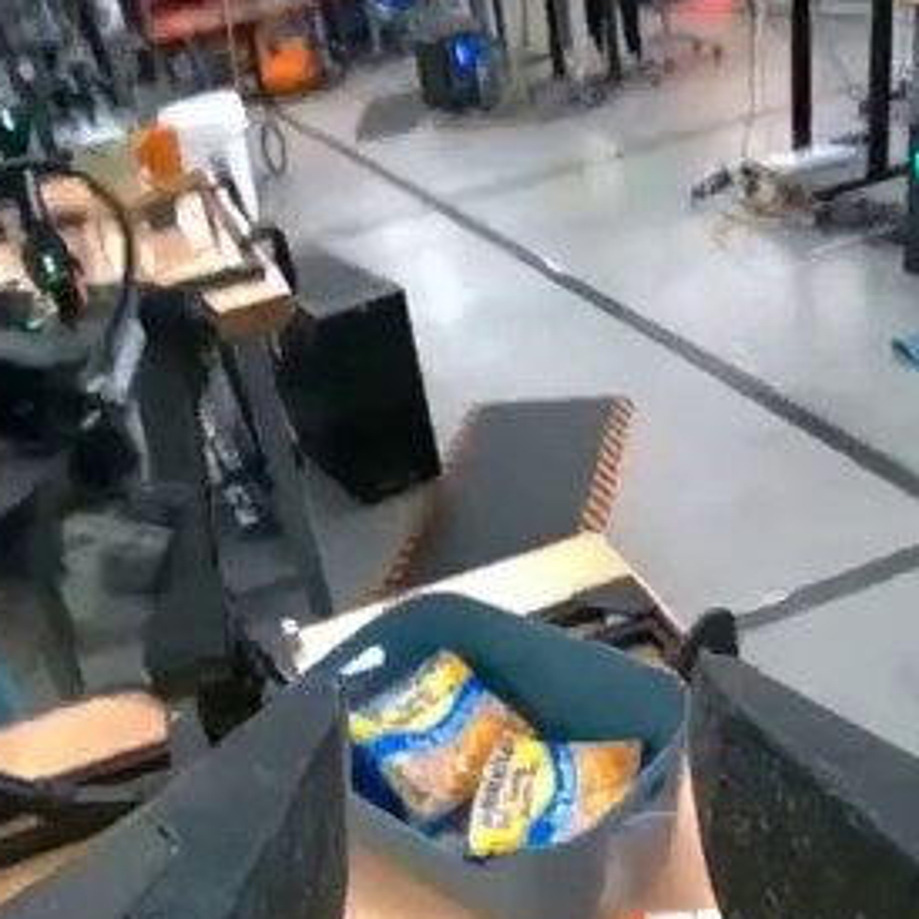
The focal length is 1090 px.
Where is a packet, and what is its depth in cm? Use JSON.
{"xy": [434, 726], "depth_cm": 82.3}
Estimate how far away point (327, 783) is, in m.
0.088
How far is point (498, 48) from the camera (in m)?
6.412
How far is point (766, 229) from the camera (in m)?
4.555
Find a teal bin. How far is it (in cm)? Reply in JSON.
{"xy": [585, 692], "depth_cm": 82.3}
